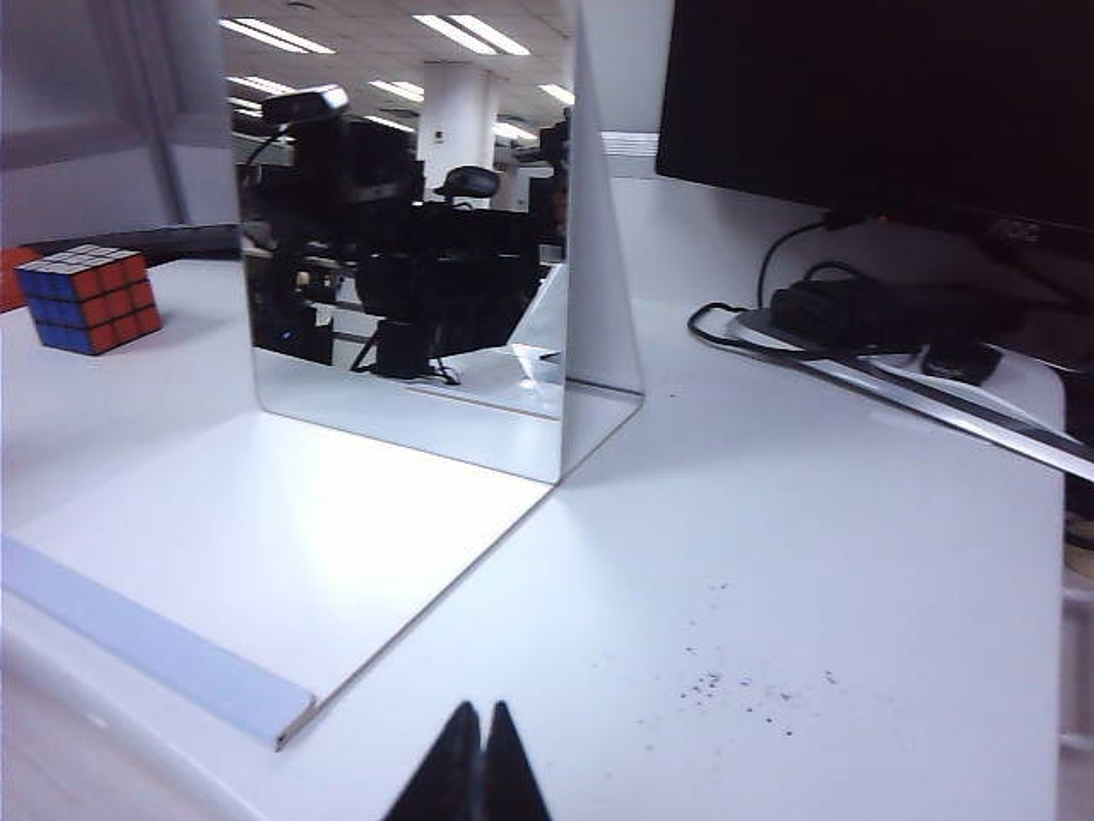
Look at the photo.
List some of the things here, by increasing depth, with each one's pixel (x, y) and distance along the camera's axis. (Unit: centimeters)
mirror: [402, 168], 35.2 cm
black monitor: [971, 117], 41.0 cm
black power adapter: [843, 313], 45.9 cm
rubik's cube: [84, 300], 51.6 cm

